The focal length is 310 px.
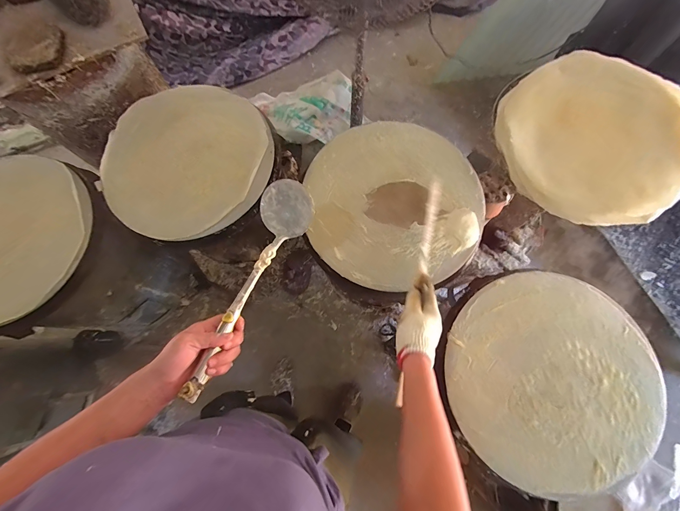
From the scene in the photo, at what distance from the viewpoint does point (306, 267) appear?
4.844 ft

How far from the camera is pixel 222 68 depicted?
178.5 cm

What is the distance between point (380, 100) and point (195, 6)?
1.168 meters

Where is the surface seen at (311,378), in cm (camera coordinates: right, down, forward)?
(-12.4, 53.8, 135.7)

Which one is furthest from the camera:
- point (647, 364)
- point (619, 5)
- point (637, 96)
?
point (619, 5)

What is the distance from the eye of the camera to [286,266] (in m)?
1.480

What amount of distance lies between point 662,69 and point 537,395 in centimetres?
141.7

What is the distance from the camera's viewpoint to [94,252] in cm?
69.4

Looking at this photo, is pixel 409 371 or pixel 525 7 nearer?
pixel 409 371

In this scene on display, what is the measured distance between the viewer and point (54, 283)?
0.645 metres

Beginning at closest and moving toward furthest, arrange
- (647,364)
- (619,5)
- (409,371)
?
(409,371) → (647,364) → (619,5)

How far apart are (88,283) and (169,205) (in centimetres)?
27.1

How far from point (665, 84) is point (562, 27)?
1.107 meters

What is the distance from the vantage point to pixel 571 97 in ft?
2.214

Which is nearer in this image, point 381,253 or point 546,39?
point 381,253

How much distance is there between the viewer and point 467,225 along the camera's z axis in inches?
25.10

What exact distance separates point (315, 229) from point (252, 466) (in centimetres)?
44.1

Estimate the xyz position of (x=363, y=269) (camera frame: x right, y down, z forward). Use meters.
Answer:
(0.048, 0.029, 0.637)

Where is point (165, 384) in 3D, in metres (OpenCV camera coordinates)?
(-0.209, 0.154, 0.372)

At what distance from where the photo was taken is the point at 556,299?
1.990 ft

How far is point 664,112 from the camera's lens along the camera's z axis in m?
0.647

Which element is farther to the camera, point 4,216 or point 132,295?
point 132,295

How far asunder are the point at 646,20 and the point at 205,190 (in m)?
1.656
